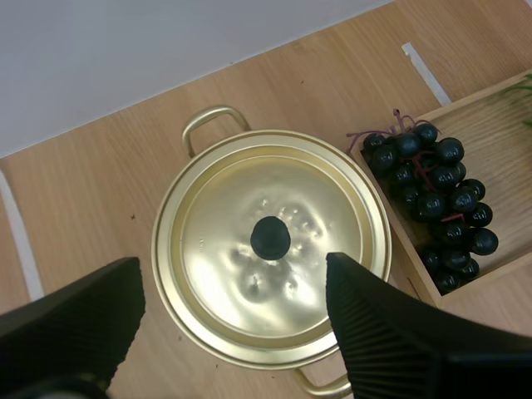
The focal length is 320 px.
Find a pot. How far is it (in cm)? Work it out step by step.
Position in the image: (233, 216)
Edges: (198, 345), (338, 150)
Span in the image = √((338 - 198)² + (345 - 150)²) = 240 px
Real span ≈ 17.2 cm
Distance = focal length × real span / span in the image = 320 × 17.2 / 240 = 22.9 cm
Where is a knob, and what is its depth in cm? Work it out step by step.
Position in the image: (270, 237)
Edges: (250, 238), (290, 238)
Span in the image = 290 - 250 = 40 px
Real span ≈ 2.6 cm
Distance = focal length × real span / span in the image = 320 × 2.6 / 40 = 20.8 cm
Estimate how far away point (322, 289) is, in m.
0.23
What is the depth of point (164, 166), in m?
0.33
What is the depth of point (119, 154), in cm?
33.2
